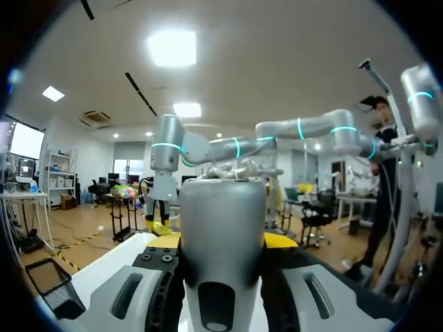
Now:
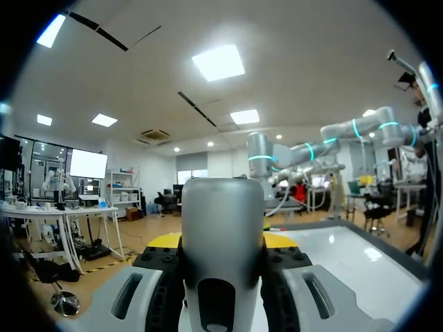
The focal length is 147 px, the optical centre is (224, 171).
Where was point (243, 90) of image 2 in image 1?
[190, 81]
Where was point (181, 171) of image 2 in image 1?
[117, 160]
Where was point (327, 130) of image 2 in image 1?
[263, 126]
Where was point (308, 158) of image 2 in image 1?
[233, 154]
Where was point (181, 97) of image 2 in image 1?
[127, 78]
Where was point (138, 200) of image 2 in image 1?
[72, 187]
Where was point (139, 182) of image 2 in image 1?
[75, 167]
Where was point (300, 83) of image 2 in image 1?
[252, 84]
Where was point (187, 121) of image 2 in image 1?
[129, 106]
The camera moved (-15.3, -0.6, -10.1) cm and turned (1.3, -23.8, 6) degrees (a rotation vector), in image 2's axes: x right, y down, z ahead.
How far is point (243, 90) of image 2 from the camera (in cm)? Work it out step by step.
Same point in image 1: (190, 81)
Lens distortion: too large to triangulate
Estimated depth ≈ 234.2 cm
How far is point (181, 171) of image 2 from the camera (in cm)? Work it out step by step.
Same point in image 1: (117, 160)
Lens distortion: too large to triangulate
Estimated depth ≈ 569.6 cm
